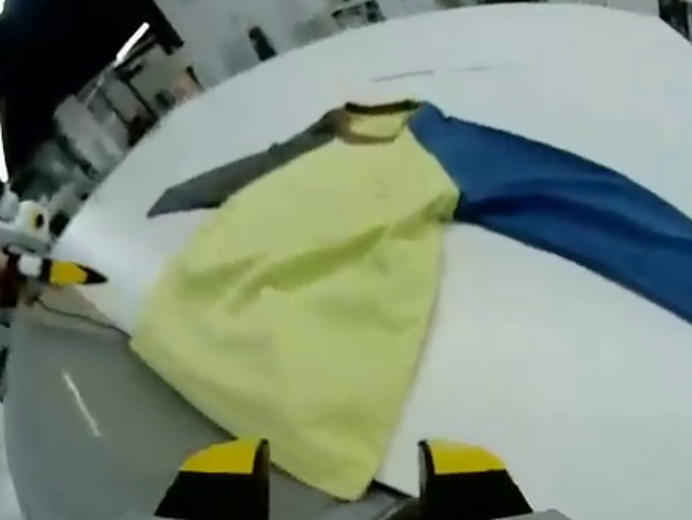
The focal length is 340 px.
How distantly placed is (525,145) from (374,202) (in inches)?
6.57

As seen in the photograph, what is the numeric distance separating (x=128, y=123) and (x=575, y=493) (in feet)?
18.475

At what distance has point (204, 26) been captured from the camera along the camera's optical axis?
7.980ft

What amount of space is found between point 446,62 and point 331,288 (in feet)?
1.622

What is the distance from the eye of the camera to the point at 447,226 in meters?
0.280

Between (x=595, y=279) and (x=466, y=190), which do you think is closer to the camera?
(x=595, y=279)

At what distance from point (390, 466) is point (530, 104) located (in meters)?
0.421

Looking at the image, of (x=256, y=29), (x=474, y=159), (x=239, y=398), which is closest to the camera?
(x=239, y=398)

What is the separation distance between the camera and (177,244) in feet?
1.583

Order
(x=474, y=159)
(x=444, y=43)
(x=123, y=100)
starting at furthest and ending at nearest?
(x=123, y=100) → (x=444, y=43) → (x=474, y=159)

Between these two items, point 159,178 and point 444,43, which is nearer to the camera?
point 444,43

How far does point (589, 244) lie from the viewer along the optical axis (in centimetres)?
20.7

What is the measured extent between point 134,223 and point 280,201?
48.2 cm

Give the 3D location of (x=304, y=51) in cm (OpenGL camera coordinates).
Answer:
(-15.0, 79.0, -109.6)

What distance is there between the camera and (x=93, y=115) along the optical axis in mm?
3672

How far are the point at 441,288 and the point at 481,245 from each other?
5.0 centimetres

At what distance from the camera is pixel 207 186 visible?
55.7 cm

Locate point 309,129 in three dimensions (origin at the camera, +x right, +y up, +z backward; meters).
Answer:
(-0.055, 0.203, -0.495)

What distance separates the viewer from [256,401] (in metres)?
0.233

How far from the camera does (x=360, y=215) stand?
1.029 ft

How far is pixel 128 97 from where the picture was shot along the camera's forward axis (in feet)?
12.410

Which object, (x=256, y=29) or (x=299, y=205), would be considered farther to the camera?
(x=256, y=29)

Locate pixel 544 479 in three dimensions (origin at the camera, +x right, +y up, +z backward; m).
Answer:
(0.112, -0.118, -0.133)
